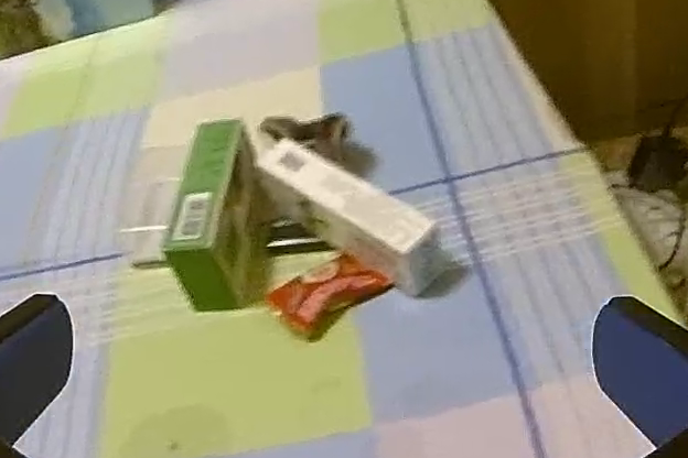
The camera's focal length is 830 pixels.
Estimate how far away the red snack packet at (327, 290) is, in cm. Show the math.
Actual size ~ 5.8 cm
Opposite edges: (282, 317), (367, 267)
Apparent size = sqrt((367 - 282)**2 + (317 - 267)**2) = 99 px
Depth = focal length * actual size / apparent size = 830 * 5.8 / 99 = 48.6 cm
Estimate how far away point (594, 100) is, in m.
1.097
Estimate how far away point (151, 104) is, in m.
0.686
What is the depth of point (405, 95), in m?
0.621
